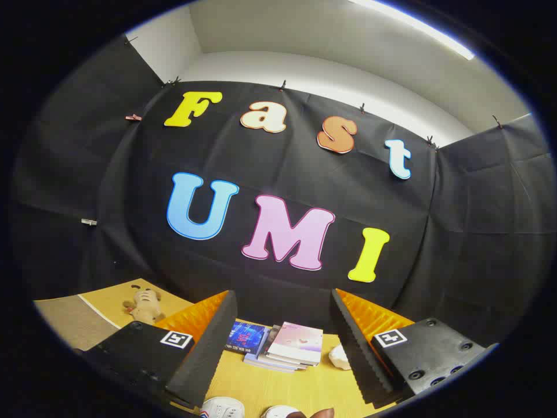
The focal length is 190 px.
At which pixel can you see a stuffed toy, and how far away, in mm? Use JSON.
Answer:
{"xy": [144, 305], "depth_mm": 461}

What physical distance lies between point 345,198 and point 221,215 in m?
0.586

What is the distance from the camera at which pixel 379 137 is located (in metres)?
0.935

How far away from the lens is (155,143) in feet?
2.988

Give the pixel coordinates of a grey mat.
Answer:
(69, 327)

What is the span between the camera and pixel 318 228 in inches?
33.05

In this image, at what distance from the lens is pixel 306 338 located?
48.6cm

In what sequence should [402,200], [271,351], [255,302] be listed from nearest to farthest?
[271,351]
[255,302]
[402,200]

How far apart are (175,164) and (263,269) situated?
2.501 ft

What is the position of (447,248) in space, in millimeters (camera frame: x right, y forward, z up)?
(981, 761, -254)

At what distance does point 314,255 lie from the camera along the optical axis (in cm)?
82.0

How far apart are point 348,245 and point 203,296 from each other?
29.72 inches

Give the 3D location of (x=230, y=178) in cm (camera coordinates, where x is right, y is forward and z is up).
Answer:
(-22.6, 87.1, 16.6)

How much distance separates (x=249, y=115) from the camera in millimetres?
930

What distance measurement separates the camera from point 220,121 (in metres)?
0.922

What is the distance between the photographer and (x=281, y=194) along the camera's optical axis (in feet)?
2.827

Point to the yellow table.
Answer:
[282, 384]

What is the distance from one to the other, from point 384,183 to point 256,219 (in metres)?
0.697

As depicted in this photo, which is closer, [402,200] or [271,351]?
[271,351]
